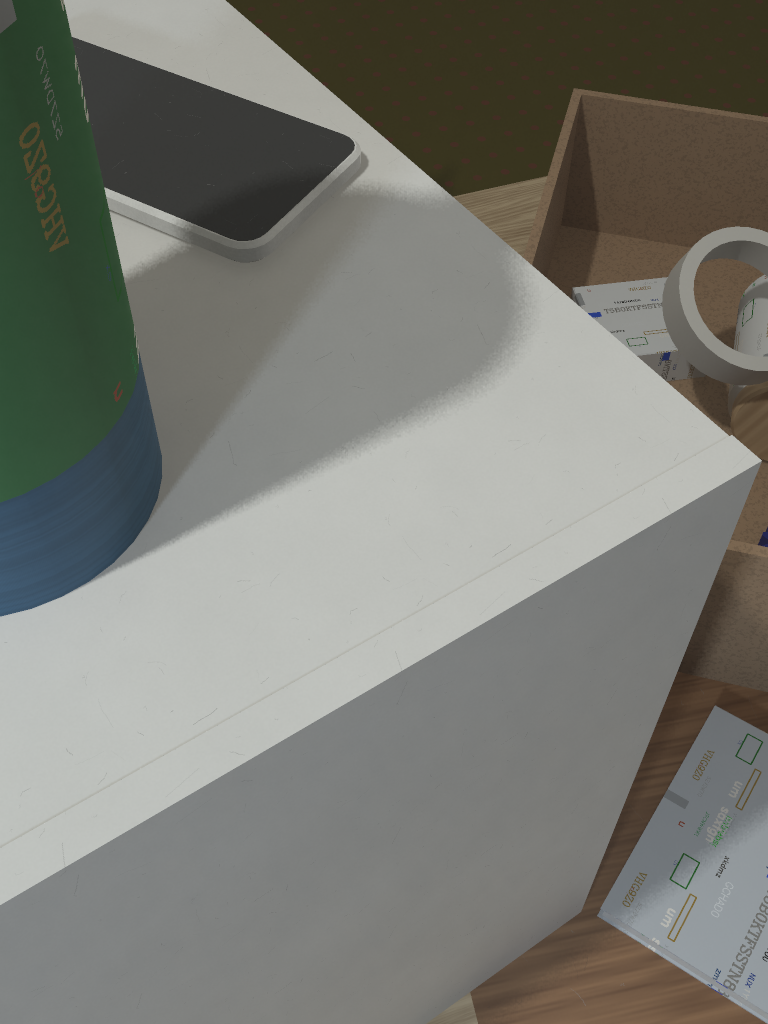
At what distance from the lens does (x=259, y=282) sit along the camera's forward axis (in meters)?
0.358

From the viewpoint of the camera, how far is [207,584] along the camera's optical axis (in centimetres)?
28.7

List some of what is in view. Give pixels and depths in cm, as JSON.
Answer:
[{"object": "phone", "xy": [206, 157], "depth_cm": 38.6}]

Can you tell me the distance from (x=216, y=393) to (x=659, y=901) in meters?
0.387

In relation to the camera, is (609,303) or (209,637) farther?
(609,303)

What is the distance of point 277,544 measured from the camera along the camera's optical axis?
0.295 metres

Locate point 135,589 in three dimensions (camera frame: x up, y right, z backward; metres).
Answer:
(-0.019, -0.062, -0.285)

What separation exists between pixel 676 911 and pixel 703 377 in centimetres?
39.6

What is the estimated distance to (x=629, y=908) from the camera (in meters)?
0.575

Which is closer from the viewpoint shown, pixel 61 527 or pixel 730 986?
pixel 61 527

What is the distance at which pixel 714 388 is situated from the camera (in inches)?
32.13

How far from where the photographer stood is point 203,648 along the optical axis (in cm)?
27.5

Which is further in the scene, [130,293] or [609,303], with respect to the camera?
[609,303]

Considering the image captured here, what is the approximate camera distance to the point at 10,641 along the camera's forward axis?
27.6 cm

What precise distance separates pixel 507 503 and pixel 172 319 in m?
0.120

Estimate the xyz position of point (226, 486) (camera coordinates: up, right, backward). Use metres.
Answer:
(0.007, -0.042, -0.306)

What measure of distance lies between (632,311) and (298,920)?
0.581 m

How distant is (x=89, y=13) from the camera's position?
46.0 cm
